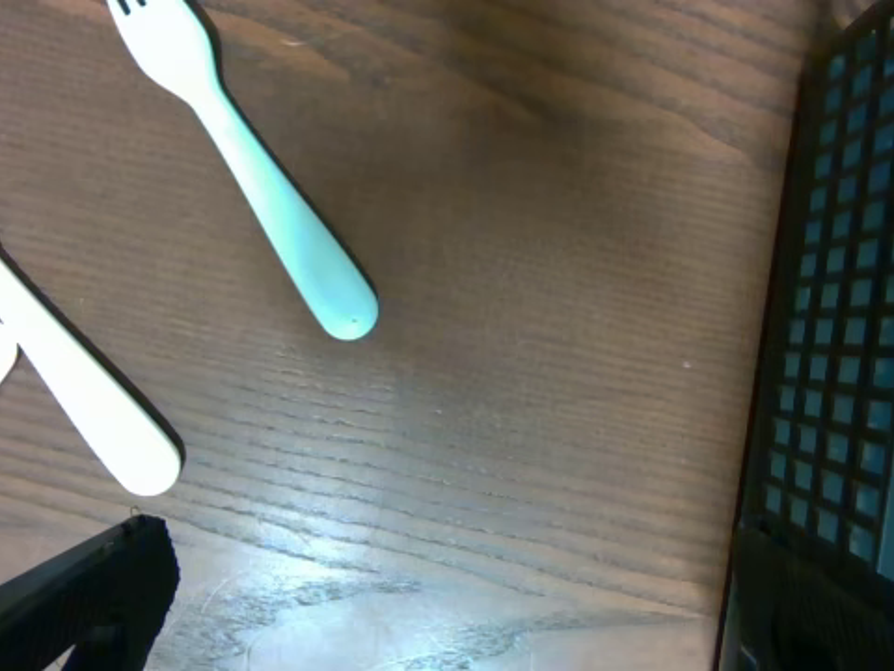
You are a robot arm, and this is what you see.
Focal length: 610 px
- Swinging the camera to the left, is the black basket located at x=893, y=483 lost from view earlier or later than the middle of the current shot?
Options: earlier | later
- earlier
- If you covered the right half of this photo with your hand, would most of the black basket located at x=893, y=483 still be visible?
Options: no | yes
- no
